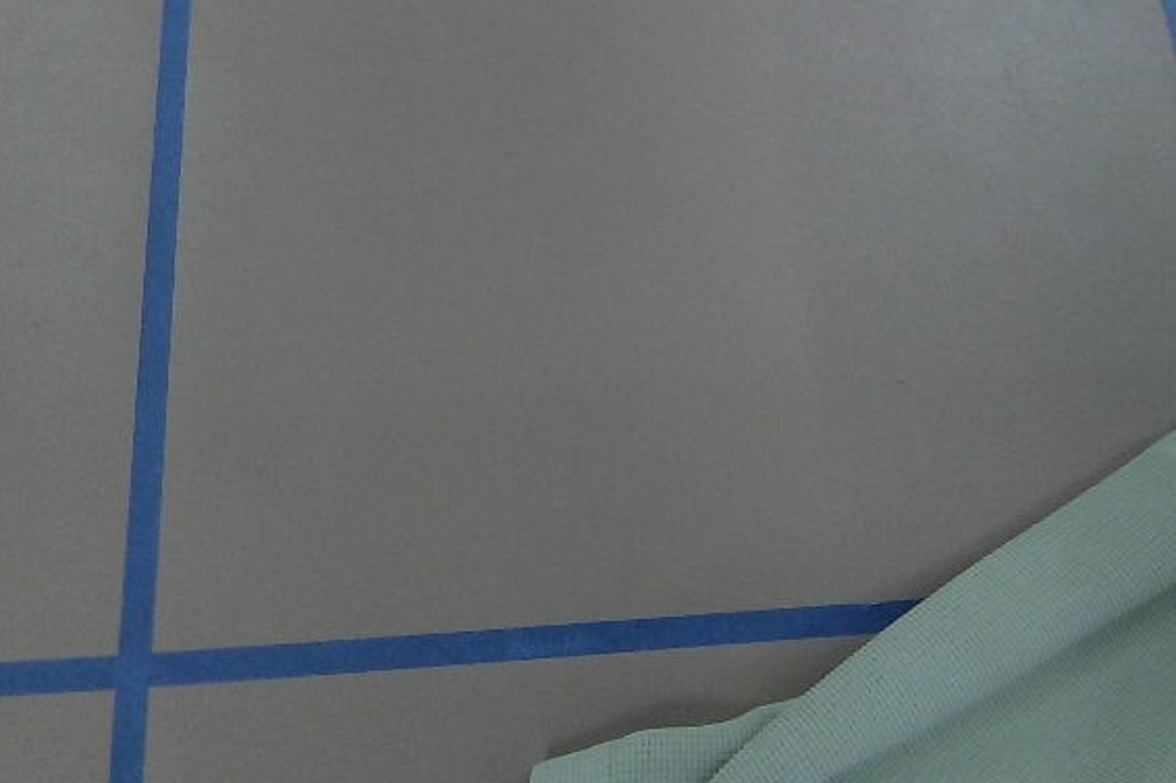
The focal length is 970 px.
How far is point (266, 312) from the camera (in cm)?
33.1
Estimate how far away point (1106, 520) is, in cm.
32.7
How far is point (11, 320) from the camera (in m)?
0.32
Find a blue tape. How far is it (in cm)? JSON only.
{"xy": [827, 619], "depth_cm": 31.8}
